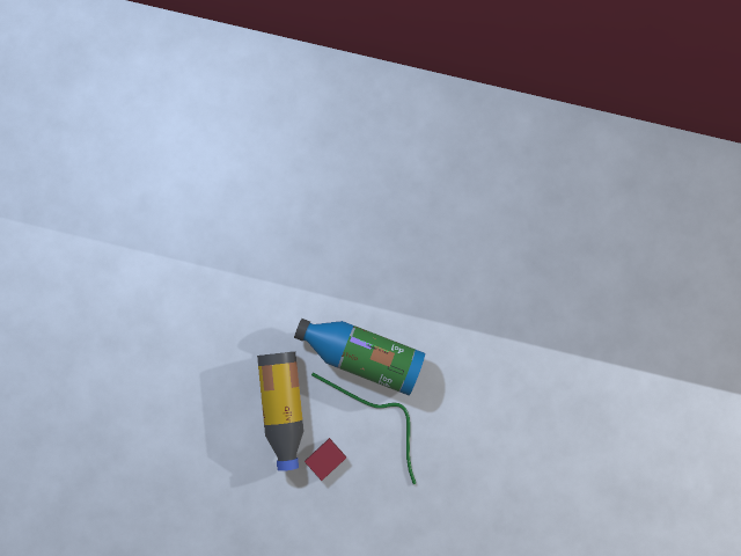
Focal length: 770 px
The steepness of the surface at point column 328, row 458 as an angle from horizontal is 0 deg.
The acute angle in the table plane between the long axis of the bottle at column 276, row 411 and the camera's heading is 6 deg.
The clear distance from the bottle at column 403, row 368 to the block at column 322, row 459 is 10 centimeters.
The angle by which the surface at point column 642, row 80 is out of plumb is 0 deg.
